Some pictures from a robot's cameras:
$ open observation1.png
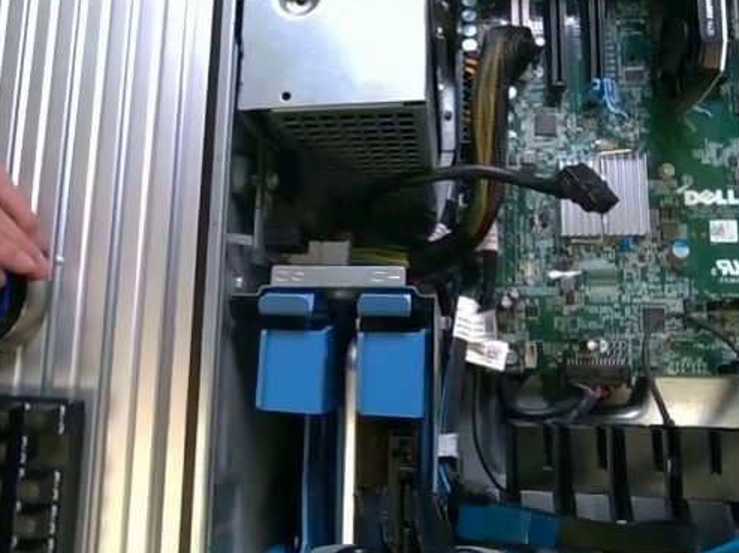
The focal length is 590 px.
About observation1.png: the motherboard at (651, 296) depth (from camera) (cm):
31.1
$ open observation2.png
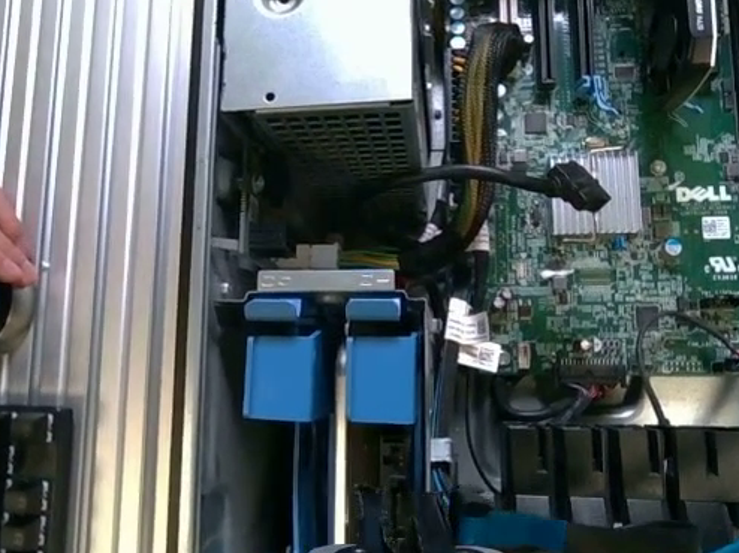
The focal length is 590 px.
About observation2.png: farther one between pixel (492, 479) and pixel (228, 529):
pixel (492, 479)
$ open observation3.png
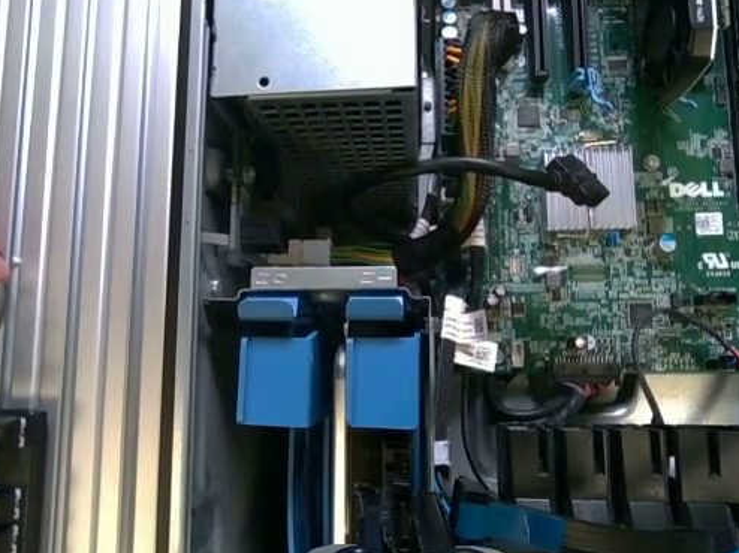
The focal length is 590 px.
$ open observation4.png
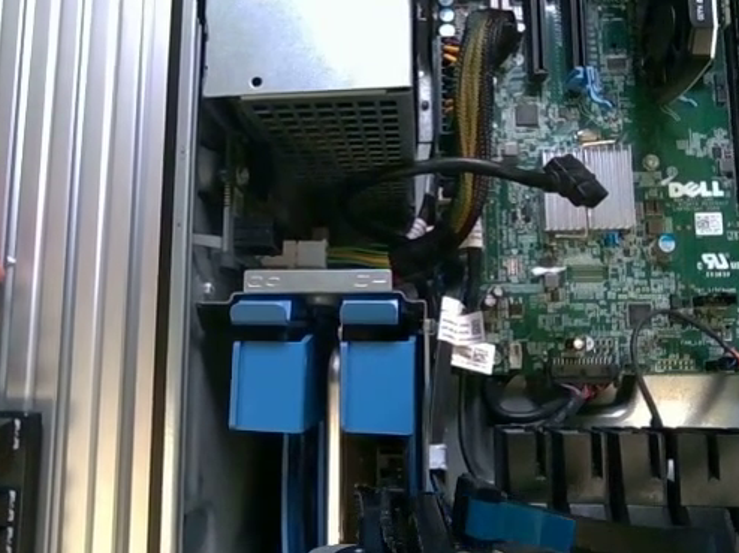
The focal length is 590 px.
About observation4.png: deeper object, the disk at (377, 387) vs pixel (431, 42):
pixel (431, 42)
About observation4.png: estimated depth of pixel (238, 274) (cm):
20.0
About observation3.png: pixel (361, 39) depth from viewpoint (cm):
17.7
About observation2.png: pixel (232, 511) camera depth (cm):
20.0
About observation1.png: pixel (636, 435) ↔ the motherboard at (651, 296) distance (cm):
10.4
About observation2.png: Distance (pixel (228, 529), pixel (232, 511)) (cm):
0.6
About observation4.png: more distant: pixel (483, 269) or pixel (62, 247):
pixel (62, 247)
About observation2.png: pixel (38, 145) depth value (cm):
39.5
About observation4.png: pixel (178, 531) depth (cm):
15.6
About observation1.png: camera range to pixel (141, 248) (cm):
38.0
